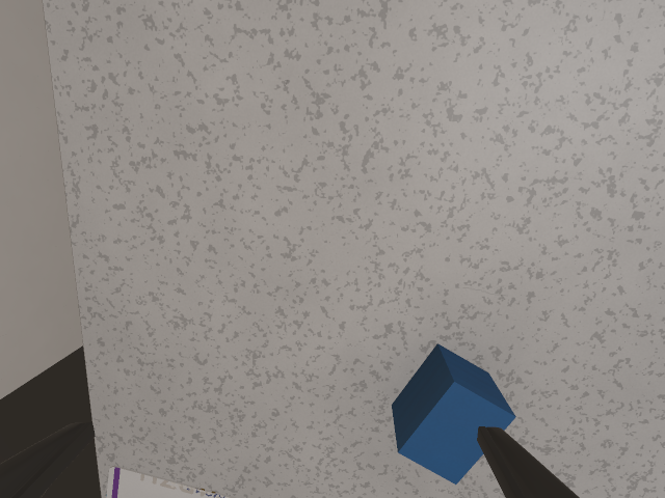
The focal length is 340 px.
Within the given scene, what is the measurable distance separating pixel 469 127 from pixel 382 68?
0.036 m

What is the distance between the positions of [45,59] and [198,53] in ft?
1.872

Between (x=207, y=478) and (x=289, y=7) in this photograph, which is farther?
(x=207, y=478)

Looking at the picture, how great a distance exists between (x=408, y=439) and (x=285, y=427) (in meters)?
0.061

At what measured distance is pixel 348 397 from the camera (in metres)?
0.151

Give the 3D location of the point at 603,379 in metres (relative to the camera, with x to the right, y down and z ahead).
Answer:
(0.110, 0.053, 0.140)

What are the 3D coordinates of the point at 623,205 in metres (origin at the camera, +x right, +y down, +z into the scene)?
(0.104, -0.015, 0.123)

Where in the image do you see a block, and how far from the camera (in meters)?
(447, 414), 0.120 meters

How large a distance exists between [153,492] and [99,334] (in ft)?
0.282

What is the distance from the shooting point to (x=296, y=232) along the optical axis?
0.135 metres

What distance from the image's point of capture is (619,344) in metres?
0.136

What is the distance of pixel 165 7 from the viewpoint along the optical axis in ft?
0.392

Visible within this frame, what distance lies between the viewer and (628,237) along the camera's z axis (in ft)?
0.413

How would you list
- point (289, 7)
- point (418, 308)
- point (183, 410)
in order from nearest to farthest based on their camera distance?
point (289, 7) → point (418, 308) → point (183, 410)

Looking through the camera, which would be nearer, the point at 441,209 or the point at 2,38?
the point at 441,209

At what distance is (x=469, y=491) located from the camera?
0.157 metres

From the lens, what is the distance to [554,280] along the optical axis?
0.432 ft

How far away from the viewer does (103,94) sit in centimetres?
12.8
